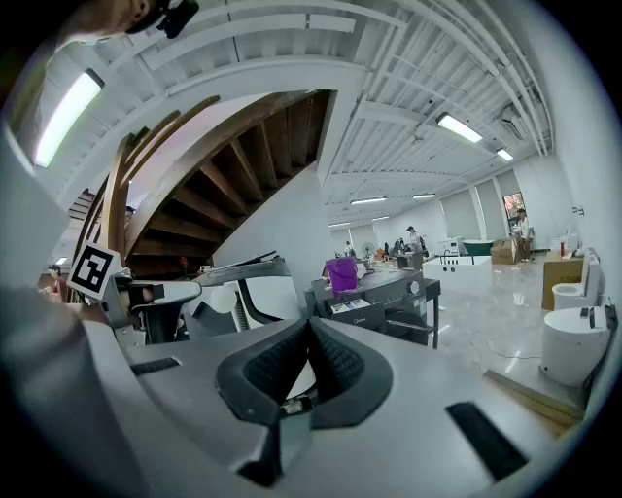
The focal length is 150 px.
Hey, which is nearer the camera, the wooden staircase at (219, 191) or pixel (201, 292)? pixel (201, 292)
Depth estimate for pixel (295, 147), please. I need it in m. 1.612 m
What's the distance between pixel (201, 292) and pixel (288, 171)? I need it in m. 2.047 m
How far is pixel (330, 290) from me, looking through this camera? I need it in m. 0.798 m
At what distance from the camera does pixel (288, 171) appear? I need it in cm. 189.5 cm
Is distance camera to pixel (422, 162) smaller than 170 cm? no
